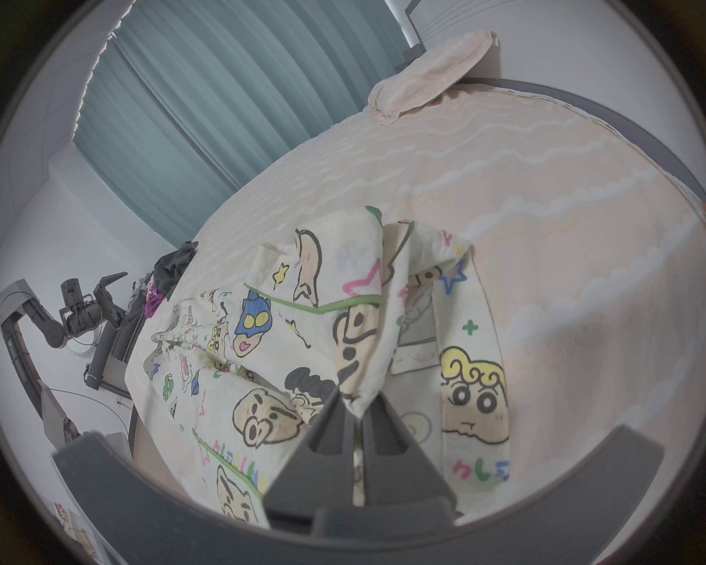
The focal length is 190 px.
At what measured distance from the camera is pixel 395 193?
0.616 feet

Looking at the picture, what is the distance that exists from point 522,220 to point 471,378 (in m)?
0.112

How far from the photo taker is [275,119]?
106.2cm

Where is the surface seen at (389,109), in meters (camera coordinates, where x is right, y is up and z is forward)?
(0.100, 0.468, 0.395)

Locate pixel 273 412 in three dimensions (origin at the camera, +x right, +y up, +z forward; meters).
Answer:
(-0.043, -0.070, 0.086)

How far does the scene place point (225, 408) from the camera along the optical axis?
9.6 centimetres

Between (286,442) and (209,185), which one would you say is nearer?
(286,442)

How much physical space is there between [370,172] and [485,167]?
0.153 meters

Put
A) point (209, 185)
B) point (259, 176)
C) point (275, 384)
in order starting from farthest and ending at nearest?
point (209, 185) → point (259, 176) → point (275, 384)

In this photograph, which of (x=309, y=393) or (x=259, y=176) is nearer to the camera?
(x=309, y=393)

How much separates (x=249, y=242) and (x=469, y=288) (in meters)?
0.365

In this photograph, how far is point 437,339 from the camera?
0.310 ft

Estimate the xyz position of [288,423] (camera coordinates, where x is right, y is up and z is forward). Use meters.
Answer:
(-0.034, -0.073, 0.083)

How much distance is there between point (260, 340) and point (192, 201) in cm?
225.8

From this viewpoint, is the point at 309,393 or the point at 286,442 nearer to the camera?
the point at 286,442

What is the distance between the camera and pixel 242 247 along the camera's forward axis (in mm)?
341

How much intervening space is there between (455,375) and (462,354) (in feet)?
0.036

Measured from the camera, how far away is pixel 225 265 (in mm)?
339

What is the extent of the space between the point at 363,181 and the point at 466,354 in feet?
0.782

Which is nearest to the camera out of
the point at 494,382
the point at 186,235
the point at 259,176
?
the point at 494,382

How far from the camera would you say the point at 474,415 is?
0.212 ft

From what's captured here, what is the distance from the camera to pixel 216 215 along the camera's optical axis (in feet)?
3.642

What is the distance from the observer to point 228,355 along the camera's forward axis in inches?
5.93
